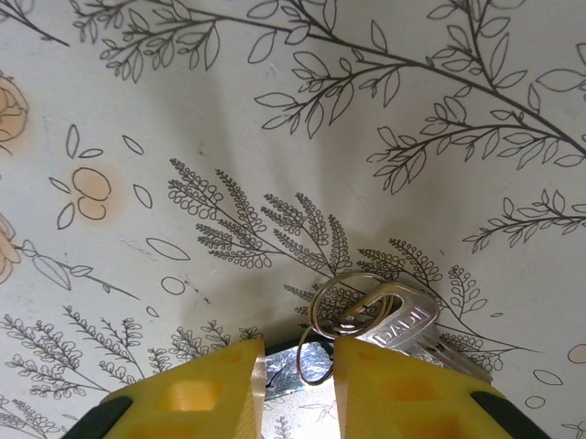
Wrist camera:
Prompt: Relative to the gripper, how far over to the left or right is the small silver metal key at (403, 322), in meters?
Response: right 0.028 meters

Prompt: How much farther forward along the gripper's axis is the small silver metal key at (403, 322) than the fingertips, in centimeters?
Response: 0.7 centimeters

